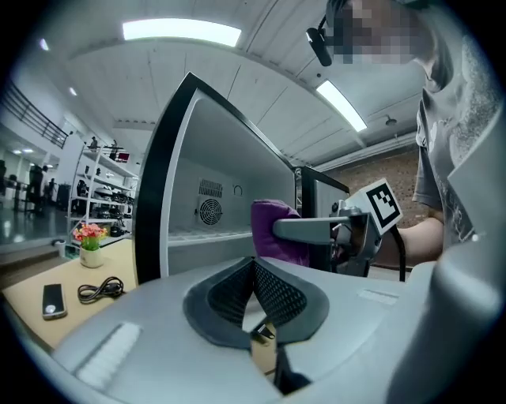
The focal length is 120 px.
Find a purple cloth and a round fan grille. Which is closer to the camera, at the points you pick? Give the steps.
Purple cloth: at (266, 211), depth ~ 17.0 cm
Round fan grille: at (211, 214), depth ~ 36.5 cm
Comparison: 17.0 < 36.5
Closer: purple cloth
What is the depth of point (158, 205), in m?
0.09
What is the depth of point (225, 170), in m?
0.39
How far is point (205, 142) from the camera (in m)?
0.23
